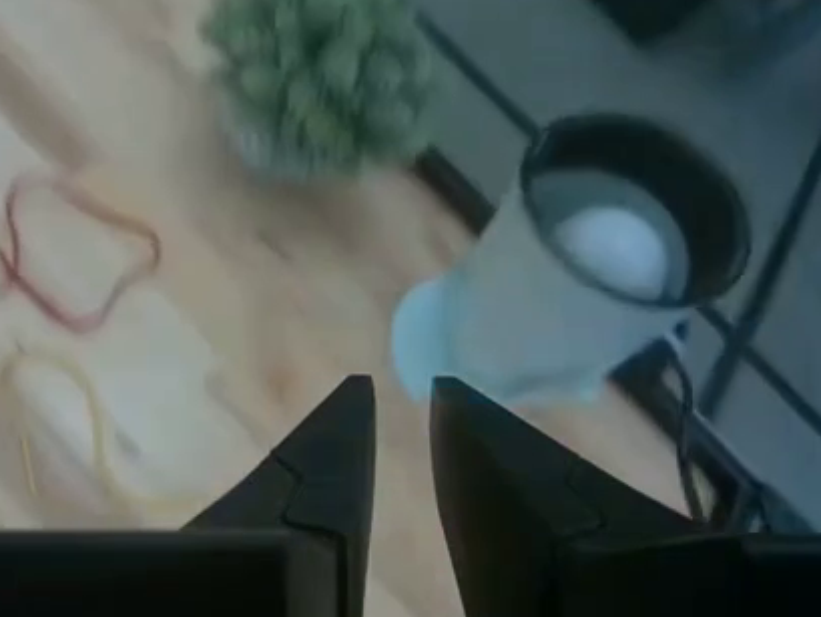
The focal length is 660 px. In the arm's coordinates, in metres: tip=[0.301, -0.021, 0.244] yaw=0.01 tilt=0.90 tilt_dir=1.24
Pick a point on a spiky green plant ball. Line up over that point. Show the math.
Spiky green plant ball: at (314, 35)
Spot straight below the gripper: (156, 545)
Error right in the image ≈ 0.035 m
Error up in the image ≈ 0.256 m
Image right, in the arm's axes = (cos(yaw), sin(yaw)) = (cos(0.01), sin(0.01)) = (1.000, 0.010)
Image up, in the arm's axes = (-sin(yaw), cos(yaw)) = (-0.010, 1.000)
Move = error right · image right + error up · image up = 0.035 · (1.000, 0.010) + 0.256 · (-0.010, 1.000) = (0.032, 0.256) m
Goal = tip + move = (0.301, -0.021) + (0.032, 0.256) = (0.333, 0.235) m
Length of the move = √(0.032² + 0.256²) = 0.258 m
Lined up before moving (within 0.02 m)? 0.258 ≥ 0.02, so no
